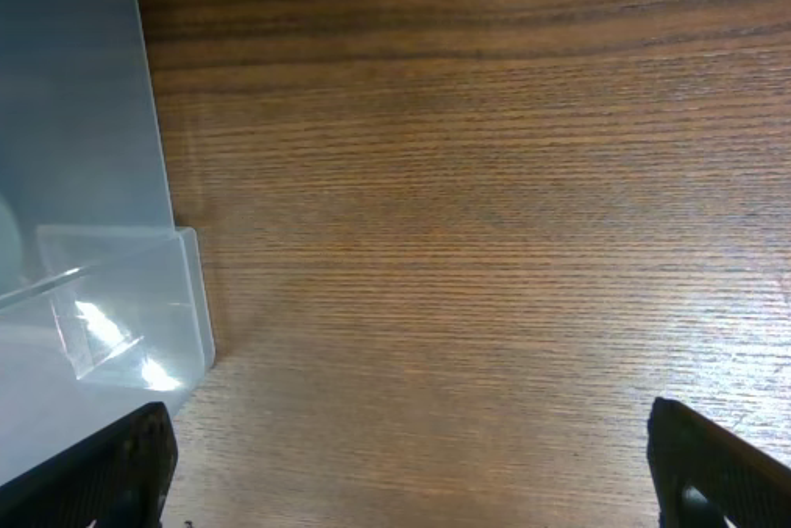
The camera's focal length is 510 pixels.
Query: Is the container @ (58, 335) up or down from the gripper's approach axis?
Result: down
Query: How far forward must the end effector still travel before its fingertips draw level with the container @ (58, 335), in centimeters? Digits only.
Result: 12.1
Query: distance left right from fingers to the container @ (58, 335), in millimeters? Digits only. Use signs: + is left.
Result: 158
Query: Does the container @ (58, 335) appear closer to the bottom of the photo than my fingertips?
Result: no
